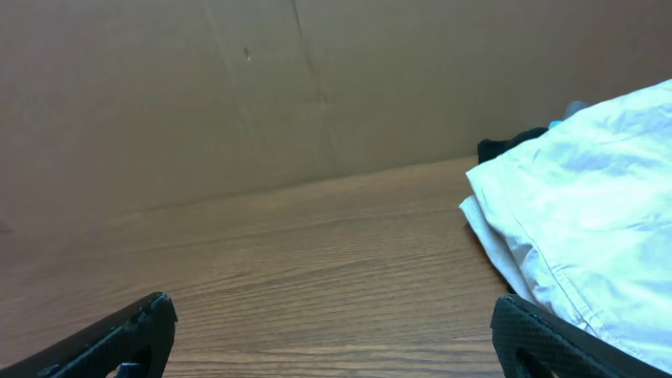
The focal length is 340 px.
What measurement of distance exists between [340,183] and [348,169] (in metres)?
0.04

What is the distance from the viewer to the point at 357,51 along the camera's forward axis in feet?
1.86

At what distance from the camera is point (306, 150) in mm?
650

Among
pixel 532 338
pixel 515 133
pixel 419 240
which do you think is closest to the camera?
pixel 532 338

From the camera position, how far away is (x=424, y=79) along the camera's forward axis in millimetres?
576

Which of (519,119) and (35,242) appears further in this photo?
(35,242)

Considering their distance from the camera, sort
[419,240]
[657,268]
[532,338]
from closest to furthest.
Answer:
1. [532,338]
2. [657,268]
3. [419,240]

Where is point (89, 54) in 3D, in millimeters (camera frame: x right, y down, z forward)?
(-435, -239, 603)

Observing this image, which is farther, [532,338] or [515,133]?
[515,133]

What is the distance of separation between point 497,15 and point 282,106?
378 mm

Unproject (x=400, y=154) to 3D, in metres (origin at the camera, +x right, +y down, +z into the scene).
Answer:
(0.127, -0.061, 0.638)

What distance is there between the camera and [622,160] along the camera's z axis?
1.054 feet

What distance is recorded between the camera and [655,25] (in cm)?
51.7

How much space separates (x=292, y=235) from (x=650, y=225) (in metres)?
0.39

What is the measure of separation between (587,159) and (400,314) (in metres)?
0.24

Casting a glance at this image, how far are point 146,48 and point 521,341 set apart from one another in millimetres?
690

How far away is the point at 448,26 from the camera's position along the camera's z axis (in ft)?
1.77

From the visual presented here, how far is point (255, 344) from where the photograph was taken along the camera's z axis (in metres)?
0.33

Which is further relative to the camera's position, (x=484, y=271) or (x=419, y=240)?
(x=419, y=240)

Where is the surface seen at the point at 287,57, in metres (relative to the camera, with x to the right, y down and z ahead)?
(-0.078, -0.222, 0.578)

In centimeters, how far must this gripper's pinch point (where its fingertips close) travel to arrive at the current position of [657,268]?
25.6

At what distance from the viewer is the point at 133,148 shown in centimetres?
68.1

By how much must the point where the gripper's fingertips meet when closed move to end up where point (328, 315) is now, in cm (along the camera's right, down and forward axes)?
(-0.5, 9.5, 25.1)

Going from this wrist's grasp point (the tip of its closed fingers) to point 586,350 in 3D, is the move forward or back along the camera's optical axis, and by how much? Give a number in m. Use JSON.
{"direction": "back", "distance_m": 0.032}

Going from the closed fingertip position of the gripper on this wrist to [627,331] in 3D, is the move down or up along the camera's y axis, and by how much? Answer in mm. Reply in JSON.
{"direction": "down", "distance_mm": 54}

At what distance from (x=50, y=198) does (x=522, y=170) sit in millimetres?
926

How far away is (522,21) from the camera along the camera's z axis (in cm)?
52.7
